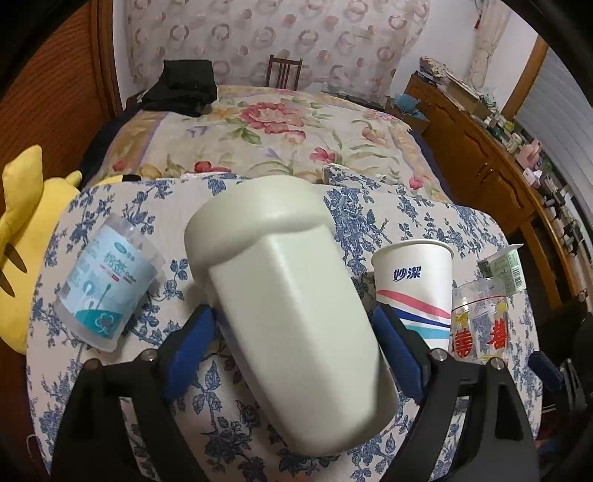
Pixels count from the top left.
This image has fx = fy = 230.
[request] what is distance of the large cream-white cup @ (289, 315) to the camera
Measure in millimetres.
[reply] It's 82 mm away.
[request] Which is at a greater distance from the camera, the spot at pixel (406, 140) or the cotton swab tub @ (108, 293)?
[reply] It's the spot at pixel (406, 140).
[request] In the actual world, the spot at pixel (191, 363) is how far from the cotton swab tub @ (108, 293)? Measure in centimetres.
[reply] About 7 cm apart.
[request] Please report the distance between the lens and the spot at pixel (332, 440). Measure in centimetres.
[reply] I'd estimate 7 cm.
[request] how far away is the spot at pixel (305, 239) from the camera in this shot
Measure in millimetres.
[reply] 98 mm or so.
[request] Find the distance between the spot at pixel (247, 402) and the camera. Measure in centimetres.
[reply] Around 12 cm.
